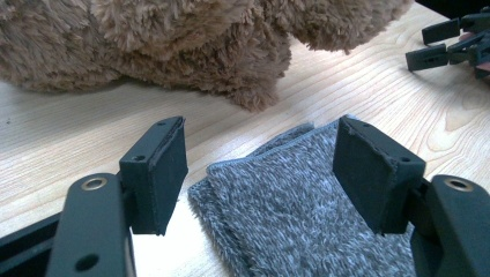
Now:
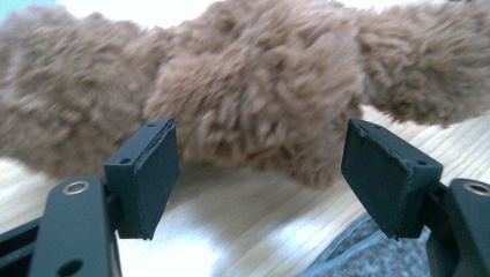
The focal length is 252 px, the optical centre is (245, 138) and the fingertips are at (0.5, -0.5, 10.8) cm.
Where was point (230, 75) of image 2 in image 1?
out of view
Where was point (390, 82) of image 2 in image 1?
[303, 5]
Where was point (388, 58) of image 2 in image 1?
out of view
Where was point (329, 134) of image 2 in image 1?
[256, 50]
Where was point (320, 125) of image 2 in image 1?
[244, 39]
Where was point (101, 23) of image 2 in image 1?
out of view
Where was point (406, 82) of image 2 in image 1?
[315, 6]
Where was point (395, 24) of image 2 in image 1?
out of view
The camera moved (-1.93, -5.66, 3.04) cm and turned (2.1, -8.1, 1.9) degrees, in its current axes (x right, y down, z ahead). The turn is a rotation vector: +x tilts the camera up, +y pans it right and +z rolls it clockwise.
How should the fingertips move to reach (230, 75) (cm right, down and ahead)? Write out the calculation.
Match in image 1: out of view, so can't triangulate
Depth by eye ~ 13.6 cm
Right of the camera = (x - centre x) * depth / focal length = (230 - 245) * 13.6 / 252 = -0.8 cm
Down from the camera = (y - centre y) * depth / focal length = (75 - 138) * 13.6 / 252 = -3.4 cm
Offset = (right, down, depth) - fingertips = (-0.8, -3.4, 13.6) - (0.5, -0.5, 10.8) = (-1.3, -2.9, 2.8) cm
Would the fingertips close on that exact spot? no
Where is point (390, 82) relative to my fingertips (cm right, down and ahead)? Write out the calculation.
Match in image 1: (303, 5)
Lens distortion: small
Corrected for the turn = (303, 5) rotated by (-2.1, 8.1, -1.9) degrees = (336, 9)
Parallax in y = 9 - 82 = -73 px
Pixels from centre = 9 - 138 = -129 px
Depth = (focal length * move down - pixels from centre * move ahead) / parallax = (252 * (-5.66) - (-129) * 3.04) / (-73) = (-1426.32 - (-392.16)) / (-73) = -1034.16 / (-73) = 14.2 cm
Right of the camera = (x - centre x) * depth / focal length = (390 - 245) * 14.2 / 252 = 8.2 cm
Down from the camera = (y - centre y) * depth / focal length = (82 - 138) * 14.2 / 252 = -3.2 cm
Offset = (right, down, depth) - fingertips = (8.2, -3.2, 14.2) - (0.5, -0.5, 10.8) = (7.7, -2.7, 3.4) cm
Would the fingertips close on that exact spot? no
